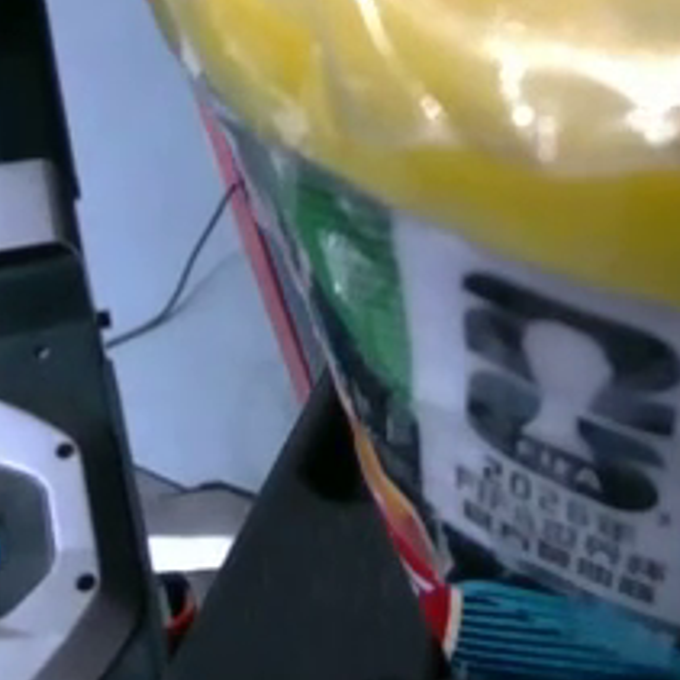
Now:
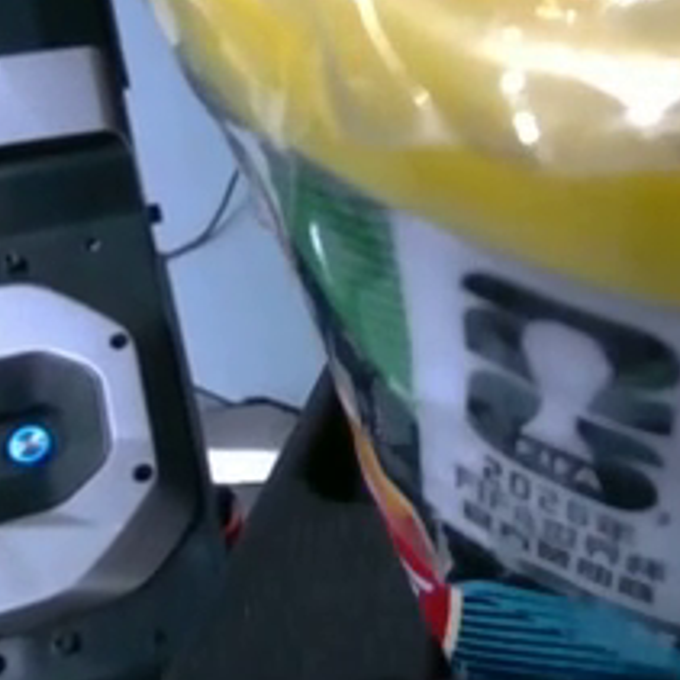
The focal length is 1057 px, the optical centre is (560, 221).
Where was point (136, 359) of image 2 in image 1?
[82, 468]
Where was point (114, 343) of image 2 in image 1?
[60, 452]
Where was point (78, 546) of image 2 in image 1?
[20, 658]
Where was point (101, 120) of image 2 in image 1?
[51, 232]
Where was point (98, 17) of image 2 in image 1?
[51, 131]
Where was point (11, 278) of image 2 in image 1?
out of view
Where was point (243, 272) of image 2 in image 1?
[200, 354]
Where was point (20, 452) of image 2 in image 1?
out of view
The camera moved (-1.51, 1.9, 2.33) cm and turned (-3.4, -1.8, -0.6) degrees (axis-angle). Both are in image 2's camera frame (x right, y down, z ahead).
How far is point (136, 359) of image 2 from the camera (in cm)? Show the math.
Same point in image 1: (82, 468)
Lens distortion: small
With the camera's turn undone = (82, 468) rotated by (3.4, 1.8, 0.6) degrees = (125, 395)
Parallax in y = 395 - 359 = 36 px
Pixels from centre = 395 - 221 = 174 px
Depth = (focal length * move down - pixels from centre * move ahead) / parallax = (1057 * 1.9 - 174 * 2.33) / 36 = (2008.3 - 405.42) / 36 = 1602.88 / 36 = 44.5 cm
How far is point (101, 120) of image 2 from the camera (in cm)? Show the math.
Same point in image 1: (51, 232)
Lens distortion: small
With the camera's turn undone = (51, 232) rotated by (3.4, 1.8, 0.6) degrees = (91, 164)
Parallax in y = 164 - 120 = 44 px
Pixels from centre = 164 - 221 = -57 px
Depth = (focal length * move down - pixels from centre * move ahead) / parallax = (1057 * 1.9 - (-57) * 2.33) / 44 = (2008.3 - (-132.81)) / 44 = 2141.11 / 44 = 48.7 cm
